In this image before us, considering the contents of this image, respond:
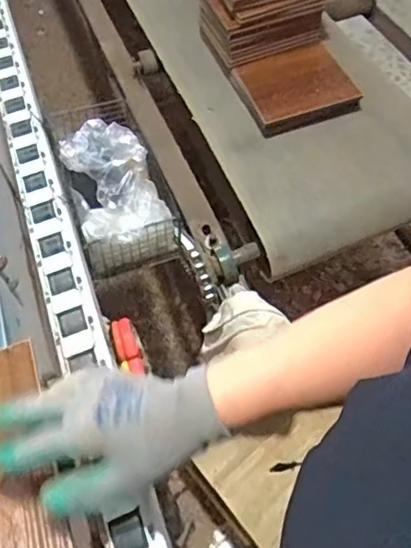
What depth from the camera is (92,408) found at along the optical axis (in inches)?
16.94

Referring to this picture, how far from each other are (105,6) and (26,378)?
0.983 metres

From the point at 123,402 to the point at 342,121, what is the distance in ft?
2.263

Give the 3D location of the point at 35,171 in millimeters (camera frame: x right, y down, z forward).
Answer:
(-207, -126, 670)

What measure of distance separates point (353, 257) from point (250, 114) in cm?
77.4

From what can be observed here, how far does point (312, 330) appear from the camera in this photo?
17.46 inches

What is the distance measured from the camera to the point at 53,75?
2.011 metres

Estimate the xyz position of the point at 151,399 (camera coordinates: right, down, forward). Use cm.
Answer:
(-4.2, 9.3, 44.9)

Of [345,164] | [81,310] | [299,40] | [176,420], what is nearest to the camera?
[176,420]

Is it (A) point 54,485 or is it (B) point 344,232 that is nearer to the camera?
(A) point 54,485

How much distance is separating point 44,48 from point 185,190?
132.1 centimetres

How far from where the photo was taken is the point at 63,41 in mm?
2052

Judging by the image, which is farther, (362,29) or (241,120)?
(362,29)

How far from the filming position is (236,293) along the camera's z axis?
0.902 meters

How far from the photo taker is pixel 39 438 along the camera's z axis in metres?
0.438

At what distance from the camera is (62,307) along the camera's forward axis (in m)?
0.579

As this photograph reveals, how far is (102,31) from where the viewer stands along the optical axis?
118.4 cm

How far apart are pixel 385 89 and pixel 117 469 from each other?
2.583 ft

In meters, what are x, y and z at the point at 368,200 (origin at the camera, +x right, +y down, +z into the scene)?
(0.266, -0.122, 0.912)

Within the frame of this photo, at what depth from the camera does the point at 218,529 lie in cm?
135.3

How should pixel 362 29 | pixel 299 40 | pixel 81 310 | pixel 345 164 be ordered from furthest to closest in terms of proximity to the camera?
1. pixel 362 29
2. pixel 299 40
3. pixel 345 164
4. pixel 81 310

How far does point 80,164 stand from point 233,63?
14.77 inches
